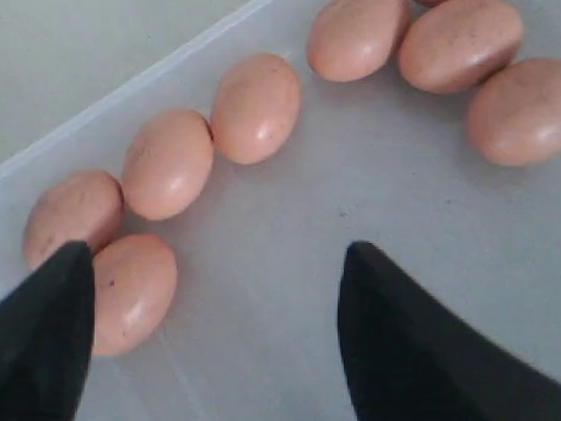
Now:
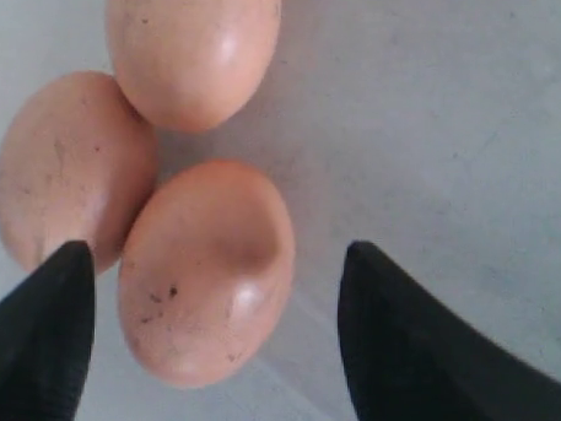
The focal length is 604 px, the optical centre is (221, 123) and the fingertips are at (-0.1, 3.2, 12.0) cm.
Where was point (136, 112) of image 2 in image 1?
[120, 201]
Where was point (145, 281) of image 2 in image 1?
[101, 273]
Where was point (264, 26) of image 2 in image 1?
[198, 179]
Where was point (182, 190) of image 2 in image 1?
[130, 241]
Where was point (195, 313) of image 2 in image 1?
[117, 299]
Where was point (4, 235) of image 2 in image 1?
[29, 233]
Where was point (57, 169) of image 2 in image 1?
[75, 206]
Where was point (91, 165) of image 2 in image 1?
[93, 211]
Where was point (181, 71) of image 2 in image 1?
[154, 183]
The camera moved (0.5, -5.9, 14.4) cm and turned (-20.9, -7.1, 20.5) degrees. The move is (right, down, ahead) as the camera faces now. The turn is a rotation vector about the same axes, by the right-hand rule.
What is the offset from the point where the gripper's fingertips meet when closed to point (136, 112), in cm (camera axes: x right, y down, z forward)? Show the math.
In image 1: (120, 201)
Lens distortion: small
Corrected for the turn = (120, 201) rotated by (20.9, 7.1, -20.5) degrees = (188, 0)
Parallax in y = 0 − 112 = -112 px
Pixels from centre = 0 − 123 = -123 px
Depth = (focal length × move down − pixels from centre × move ahead) ÷ parallax = (604 × (-5.9) − (-123) × 14.4) ÷ (-112) = (-3563.6 − (-1771.2)) ÷ (-112) = -1792.4 ÷ (-112) = 16.0 cm
Right of the camera = (x − centre x) × depth ÷ focal length = (136 − 221) × 16.0 ÷ 604 = -2.3 cm
Down from the camera = (y − centre y) × depth ÷ focal length = (112 − 123) × 16.0 ÷ 604 = -0.3 cm
From the fingertips = (right, down, depth) − fingertips = (-2.3, -0.3, 16.0) − (-0.1, 3.2, 12.0) = (-2.2, -3.5, 4.0) cm
Would the fingertips close on that exact spot? no
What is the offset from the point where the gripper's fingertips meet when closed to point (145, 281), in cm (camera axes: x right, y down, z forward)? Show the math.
In image 1: (101, 273)
Lens distortion: small
Corrected for the turn = (101, 273) rotated by (20.9, 7.1, -20.5) degrees = (198, 71)
Parallax in y = 71 − 281 = -210 px
Pixels from centre = 71 − 123 = -52 px
Depth = (focal length × move down − pixels from centre × move ahead) ÷ parallax = (604 × (-5.9) − (-52) × 14.4) ÷ (-210) = (-3563.6 − (-748.8)) ÷ (-210) = -2814.8 ÷ (-210) = 13.4 cm
Right of the camera = (x − centre x) × depth ÷ focal length = (145 − 221) × 13.4 ÷ 604 = -1.7 cm
Down from the camera = (y − centre y) × depth ÷ focal length = (281 − 123) × 13.4 ÷ 604 = 3.5 cm
From the fingertips = (right, down, depth) − fingertips = (-1.7, 3.5, 13.4) − (-0.1, 3.2, 12.0) = (-1.6, 0.3, 1.4) cm
Would the fingertips close on that exact spot? maybe
